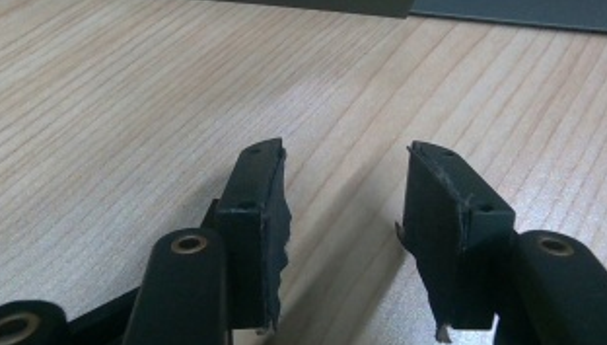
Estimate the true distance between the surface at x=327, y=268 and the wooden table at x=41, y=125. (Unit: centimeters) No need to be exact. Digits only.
9

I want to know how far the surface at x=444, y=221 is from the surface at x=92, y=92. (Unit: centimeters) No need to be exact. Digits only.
10

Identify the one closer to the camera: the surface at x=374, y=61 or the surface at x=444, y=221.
surface at x=444, y=221

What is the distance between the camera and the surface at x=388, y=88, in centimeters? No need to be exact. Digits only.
13

